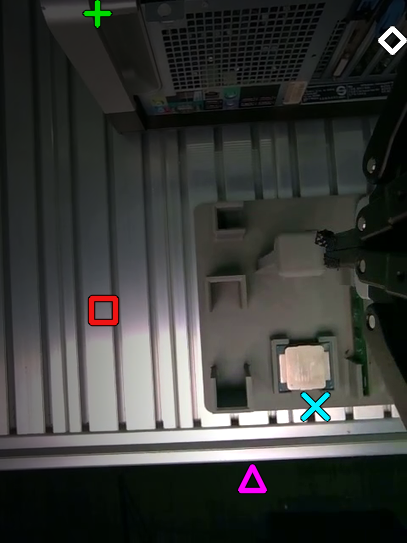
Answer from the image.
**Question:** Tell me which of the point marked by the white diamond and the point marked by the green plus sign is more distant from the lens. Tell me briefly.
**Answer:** The farther one is the point marked by the white diamond.

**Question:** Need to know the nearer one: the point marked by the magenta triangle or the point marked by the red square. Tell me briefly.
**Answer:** The point marked by the red square is closer to the camera.

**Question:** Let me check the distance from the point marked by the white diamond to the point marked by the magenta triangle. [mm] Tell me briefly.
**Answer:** About 1285 mm apart.

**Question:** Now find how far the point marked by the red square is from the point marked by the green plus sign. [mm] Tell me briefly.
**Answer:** 257 mm

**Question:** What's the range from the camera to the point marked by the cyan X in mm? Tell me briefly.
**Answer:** Somewhere near 344 mm.

